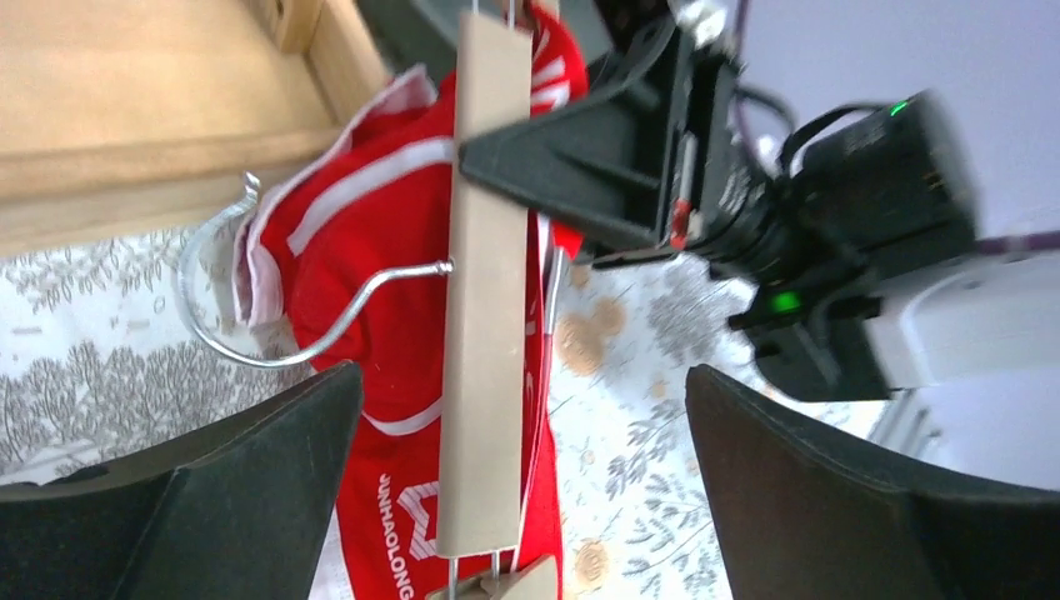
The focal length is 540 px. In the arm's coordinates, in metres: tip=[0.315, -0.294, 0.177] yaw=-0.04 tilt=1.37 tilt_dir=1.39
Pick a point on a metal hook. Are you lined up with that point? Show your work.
Metal hook: at (435, 269)
Spot straight below the gripper: (465, 401)
Error right in the image ≈ -0.017 m
Error up in the image ≈ 0.041 m
Image right, in the arm's axes = (cos(yaw), sin(yaw)) = (cos(-0.04), sin(-0.04)) = (0.999, -0.040)
Image up, in the arm's axes = (-sin(yaw), cos(yaw)) = (0.040, 0.999)
Move = error right × image right + error up × image up = -0.017 × (0.999, -0.040) + 0.041 × (0.040, 0.999) = (-0.015, 0.042) m
Goal = tip + move = (0.315, -0.294) + (-0.015, 0.042) = (0.300, -0.252) m
Length of the move = √((-0.015)² + 0.042²) = 0.045 m
Lined up (within 0.02 m)? 0.045 ≥ 0.02, so no
